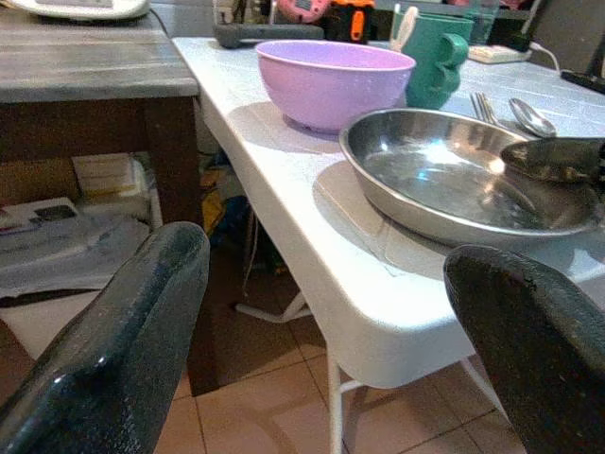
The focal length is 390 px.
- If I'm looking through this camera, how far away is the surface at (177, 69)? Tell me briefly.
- Measured from the camera, the surface at (177, 69) is 503 mm away.
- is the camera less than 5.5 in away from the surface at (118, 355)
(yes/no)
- Yes
